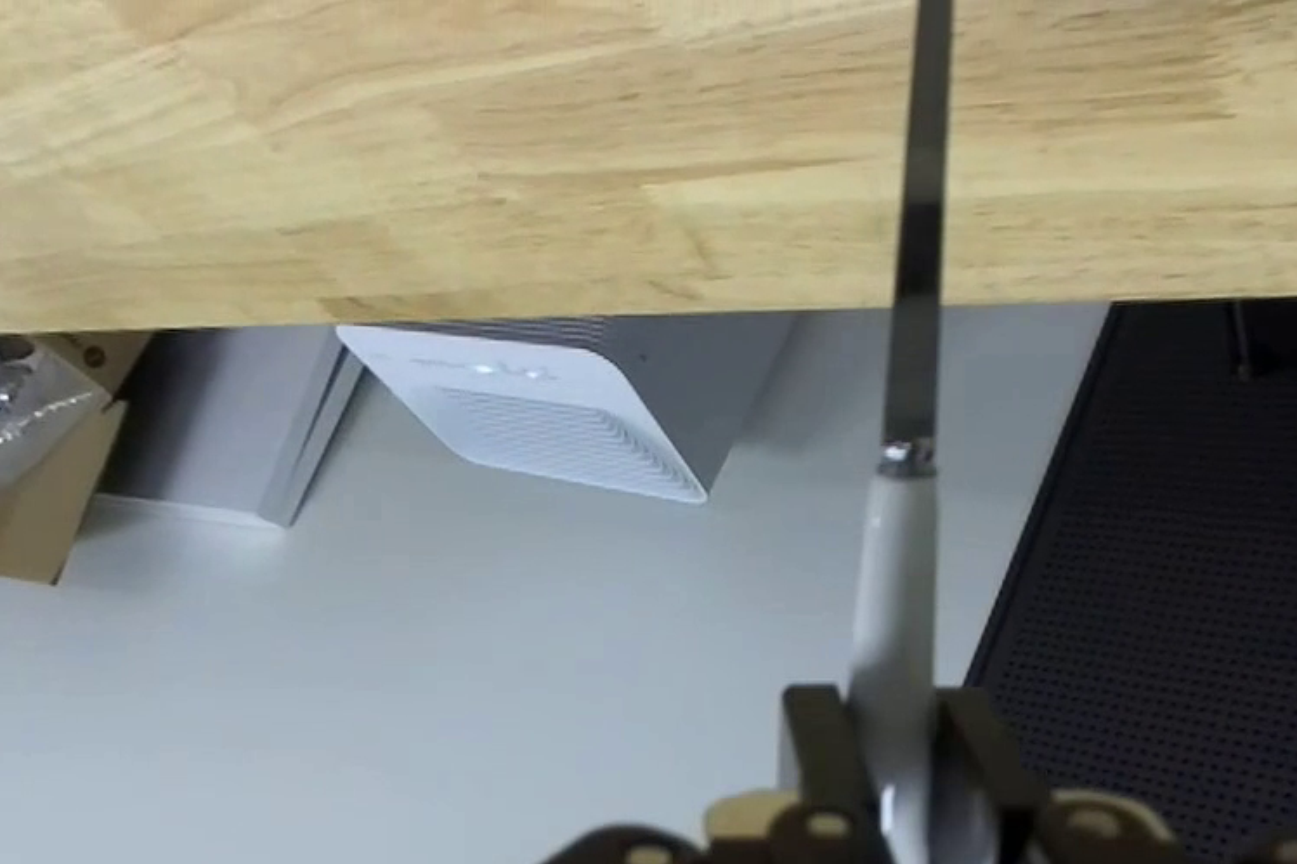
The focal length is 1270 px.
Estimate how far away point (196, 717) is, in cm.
159.9
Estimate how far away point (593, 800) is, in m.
1.192
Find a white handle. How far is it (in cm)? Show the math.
Pixel: (893, 623)
Edges: (847, 684), (933, 686)
Span in pixels = sqrt((933 - 847)**2 + (686 - 684)**2) = 86 px
Physical span ~ 1.1 cm
Distance = focal length * physical span / span in pixels = 1270 * 1.1 / 86 = 16.2 cm
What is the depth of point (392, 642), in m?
1.458
